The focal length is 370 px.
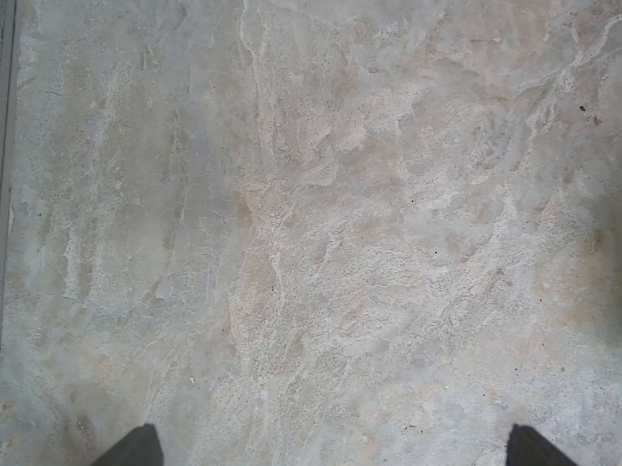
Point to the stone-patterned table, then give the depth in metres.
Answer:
[337, 169], 0.356 metres

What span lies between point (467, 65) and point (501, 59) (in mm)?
38

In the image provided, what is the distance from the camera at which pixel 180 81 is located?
1.251ft

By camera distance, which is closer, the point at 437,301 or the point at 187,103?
the point at 437,301

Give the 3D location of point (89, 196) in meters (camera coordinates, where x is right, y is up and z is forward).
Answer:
(-0.206, 0.033, 0.364)

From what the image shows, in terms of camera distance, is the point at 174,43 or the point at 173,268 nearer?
the point at 173,268

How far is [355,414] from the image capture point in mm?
318

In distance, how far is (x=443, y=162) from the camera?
0.353m

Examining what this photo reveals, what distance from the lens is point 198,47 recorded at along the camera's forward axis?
1.273ft

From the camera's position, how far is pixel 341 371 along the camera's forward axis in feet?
1.065

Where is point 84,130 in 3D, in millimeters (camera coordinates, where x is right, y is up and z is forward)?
(-219, 94, 378)

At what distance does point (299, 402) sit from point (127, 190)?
9.49 inches

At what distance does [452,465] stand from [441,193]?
22.0cm

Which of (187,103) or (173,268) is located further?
(187,103)

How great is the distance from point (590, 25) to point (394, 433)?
1.441 ft

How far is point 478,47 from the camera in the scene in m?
0.374

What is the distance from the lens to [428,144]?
0.357 meters

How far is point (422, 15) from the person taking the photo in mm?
383
